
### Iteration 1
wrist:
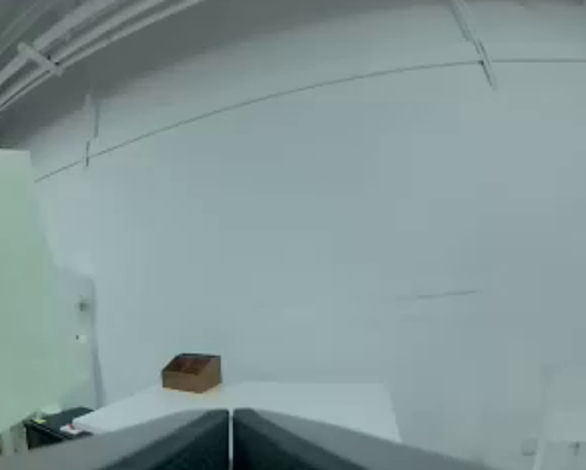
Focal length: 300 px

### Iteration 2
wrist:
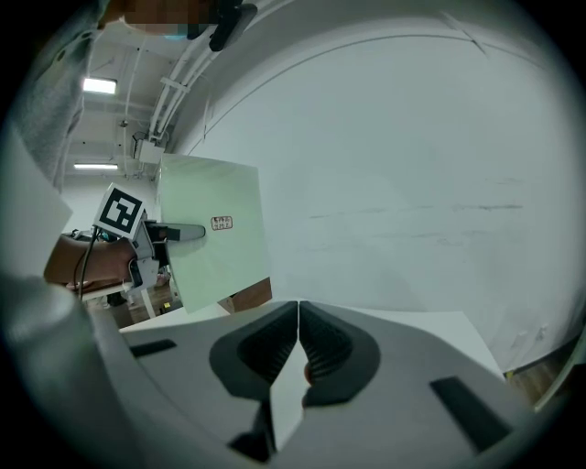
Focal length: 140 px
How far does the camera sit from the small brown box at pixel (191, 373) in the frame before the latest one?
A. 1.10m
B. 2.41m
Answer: A
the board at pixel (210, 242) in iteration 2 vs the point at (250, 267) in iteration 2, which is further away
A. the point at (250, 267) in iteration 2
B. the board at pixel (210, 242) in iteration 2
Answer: A
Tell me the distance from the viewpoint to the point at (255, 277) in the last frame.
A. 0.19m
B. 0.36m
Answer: B
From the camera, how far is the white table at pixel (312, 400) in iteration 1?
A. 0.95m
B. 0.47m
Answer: A
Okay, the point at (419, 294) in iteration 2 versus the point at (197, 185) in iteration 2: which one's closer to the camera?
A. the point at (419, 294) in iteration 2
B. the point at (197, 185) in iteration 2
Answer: B
